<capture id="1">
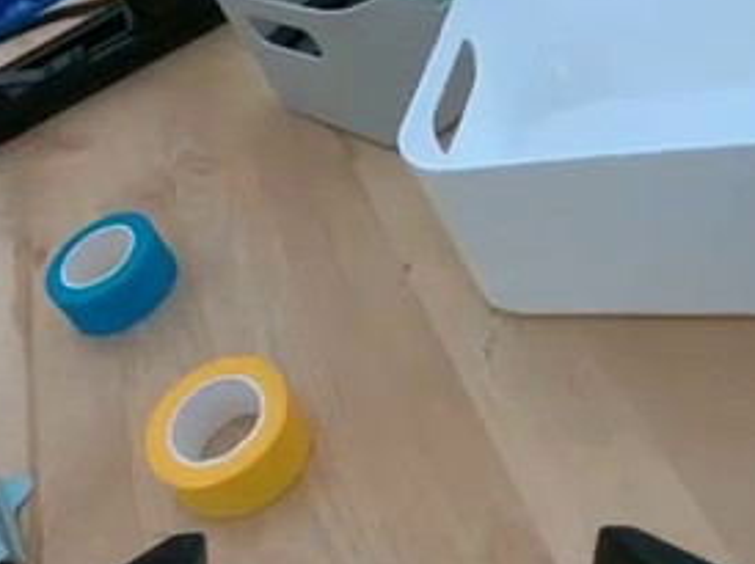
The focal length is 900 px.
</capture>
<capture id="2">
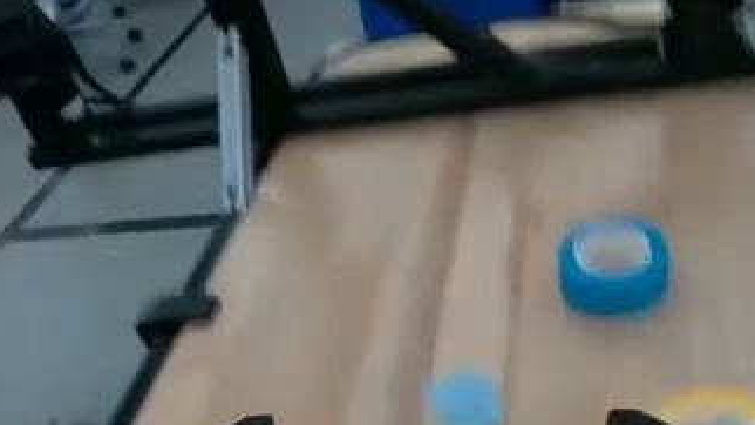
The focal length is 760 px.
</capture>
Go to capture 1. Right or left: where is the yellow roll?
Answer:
left
